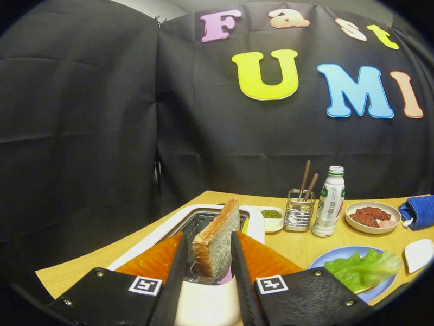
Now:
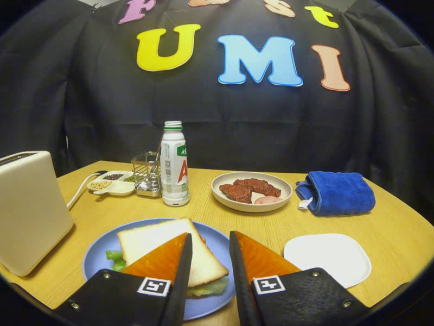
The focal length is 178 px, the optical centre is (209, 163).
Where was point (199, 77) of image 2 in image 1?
[308, 109]
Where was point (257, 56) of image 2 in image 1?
[356, 88]
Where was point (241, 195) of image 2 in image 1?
[371, 222]
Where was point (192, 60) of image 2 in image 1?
[298, 90]
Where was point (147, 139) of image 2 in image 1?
[263, 171]
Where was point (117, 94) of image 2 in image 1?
[226, 123]
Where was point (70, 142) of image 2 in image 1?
[164, 169]
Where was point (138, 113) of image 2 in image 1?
[253, 144]
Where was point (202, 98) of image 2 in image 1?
[316, 130]
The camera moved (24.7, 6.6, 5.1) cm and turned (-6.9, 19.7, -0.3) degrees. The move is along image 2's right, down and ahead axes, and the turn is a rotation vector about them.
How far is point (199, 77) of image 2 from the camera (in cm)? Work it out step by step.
Same point in image 1: (308, 109)
Lens distortion: too large to triangulate
Depth: about 67.7 cm
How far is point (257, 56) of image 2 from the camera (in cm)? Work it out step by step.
Same point in image 1: (356, 88)
Lens distortion: too large to triangulate
Depth: about 61.4 cm
